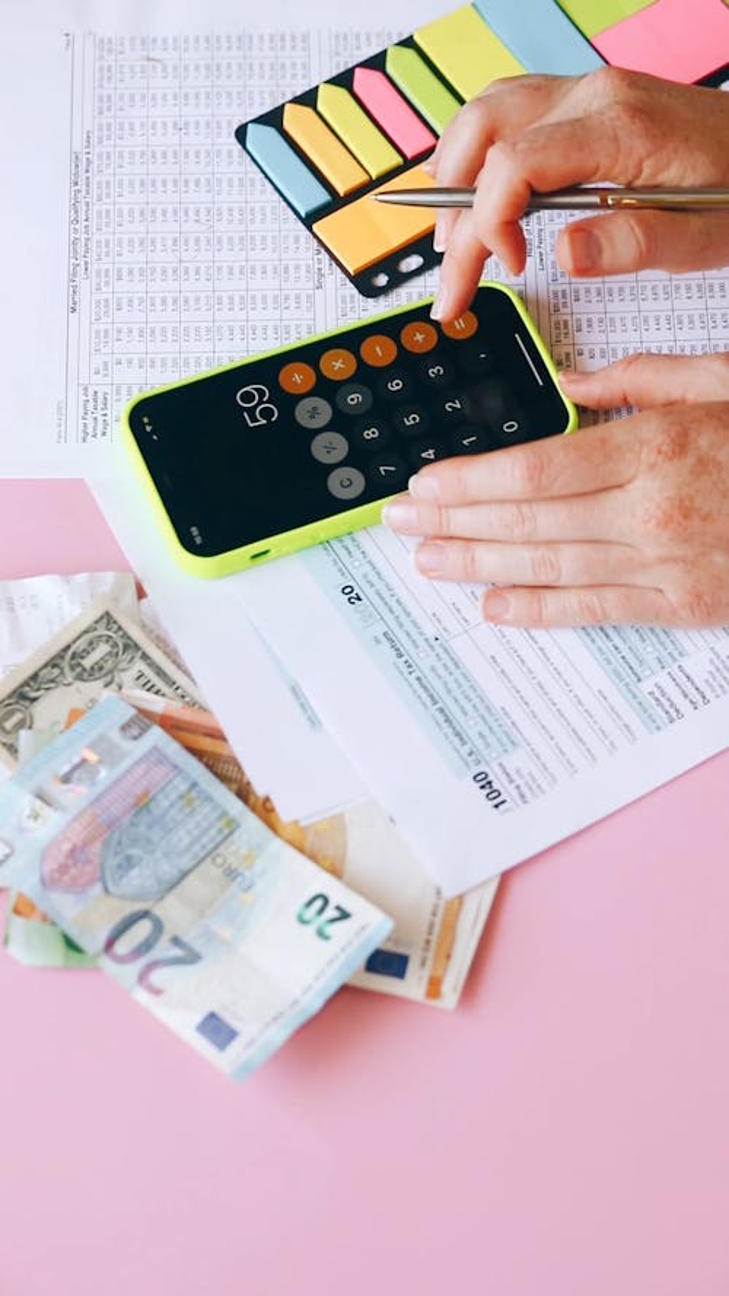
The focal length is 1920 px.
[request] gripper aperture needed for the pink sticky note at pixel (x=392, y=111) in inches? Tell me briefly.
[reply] I'd estimate 0.5 inches.
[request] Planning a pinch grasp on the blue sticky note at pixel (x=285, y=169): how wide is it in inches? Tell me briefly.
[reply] 0.5 inches
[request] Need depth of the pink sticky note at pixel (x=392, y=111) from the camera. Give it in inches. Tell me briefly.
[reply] Around 25.3 inches.
